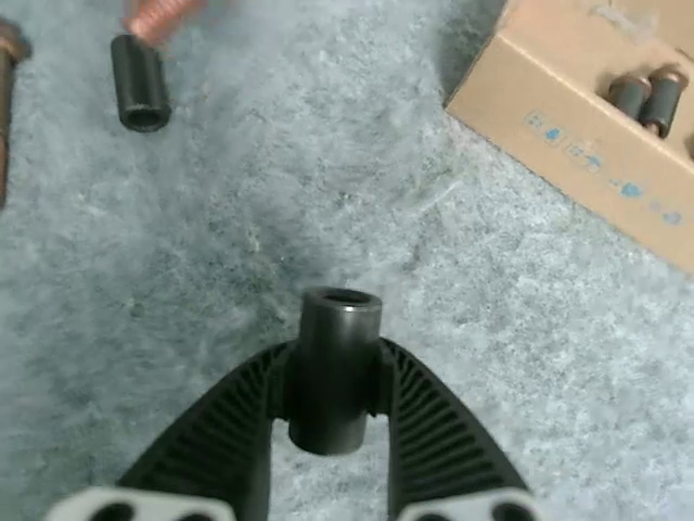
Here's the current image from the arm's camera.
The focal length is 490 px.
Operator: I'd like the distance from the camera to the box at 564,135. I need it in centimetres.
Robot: 21.3 centimetres
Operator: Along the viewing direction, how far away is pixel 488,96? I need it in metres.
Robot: 0.215 metres
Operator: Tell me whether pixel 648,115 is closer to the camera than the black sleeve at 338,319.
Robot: no
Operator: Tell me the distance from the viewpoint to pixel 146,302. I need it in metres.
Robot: 0.172 metres
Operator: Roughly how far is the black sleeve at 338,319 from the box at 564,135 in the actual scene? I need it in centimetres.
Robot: 15.4 centimetres
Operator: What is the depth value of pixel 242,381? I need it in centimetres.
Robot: 10.8 centimetres
